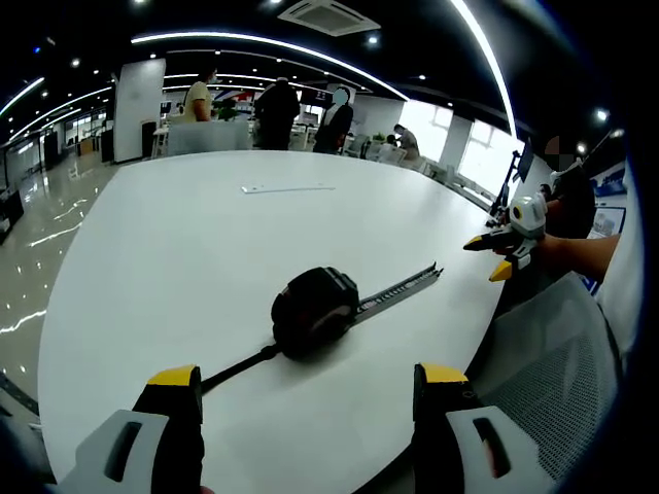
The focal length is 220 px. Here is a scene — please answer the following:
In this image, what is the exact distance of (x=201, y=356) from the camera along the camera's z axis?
0.602 feet

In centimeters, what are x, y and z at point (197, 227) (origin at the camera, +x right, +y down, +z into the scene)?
(-22.5, -5.8, 35.7)

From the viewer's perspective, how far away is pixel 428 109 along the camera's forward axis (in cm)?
444.7

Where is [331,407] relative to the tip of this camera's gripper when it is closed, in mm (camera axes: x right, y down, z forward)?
(8, 81, 58)

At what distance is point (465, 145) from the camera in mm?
3998

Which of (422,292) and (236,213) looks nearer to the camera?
(422,292)

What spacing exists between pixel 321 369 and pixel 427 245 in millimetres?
425

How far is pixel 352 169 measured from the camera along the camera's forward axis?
1031 millimetres

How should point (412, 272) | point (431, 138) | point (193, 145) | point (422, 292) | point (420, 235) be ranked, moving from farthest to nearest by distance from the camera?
point (431, 138), point (193, 145), point (420, 235), point (412, 272), point (422, 292)

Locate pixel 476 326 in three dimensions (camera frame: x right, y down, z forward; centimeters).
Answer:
(27.3, 11.7, 29.5)

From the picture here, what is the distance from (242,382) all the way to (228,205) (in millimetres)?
385

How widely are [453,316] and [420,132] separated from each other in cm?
639.4

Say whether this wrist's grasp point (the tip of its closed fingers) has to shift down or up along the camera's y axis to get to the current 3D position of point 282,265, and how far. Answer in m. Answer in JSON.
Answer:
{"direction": "up", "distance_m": 0.050}

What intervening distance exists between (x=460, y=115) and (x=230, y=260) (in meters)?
6.342

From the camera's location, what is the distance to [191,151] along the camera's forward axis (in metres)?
0.862

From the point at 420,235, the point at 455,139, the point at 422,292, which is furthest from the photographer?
the point at 455,139

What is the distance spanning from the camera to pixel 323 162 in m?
1.020

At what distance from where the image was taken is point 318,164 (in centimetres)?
94.9

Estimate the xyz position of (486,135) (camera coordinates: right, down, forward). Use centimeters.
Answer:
(409.6, -304.5, 350.6)

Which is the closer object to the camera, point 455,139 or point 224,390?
point 224,390

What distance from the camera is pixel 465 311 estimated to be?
1.064ft

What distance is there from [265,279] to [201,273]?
0.093 meters

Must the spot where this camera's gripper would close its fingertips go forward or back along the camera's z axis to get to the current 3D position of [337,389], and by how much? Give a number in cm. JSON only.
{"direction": "forward", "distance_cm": 7.5}

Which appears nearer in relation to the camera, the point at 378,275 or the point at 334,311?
the point at 334,311

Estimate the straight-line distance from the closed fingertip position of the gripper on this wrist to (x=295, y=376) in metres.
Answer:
0.101

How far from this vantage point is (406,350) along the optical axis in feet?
0.793

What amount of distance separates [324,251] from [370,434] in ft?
0.952
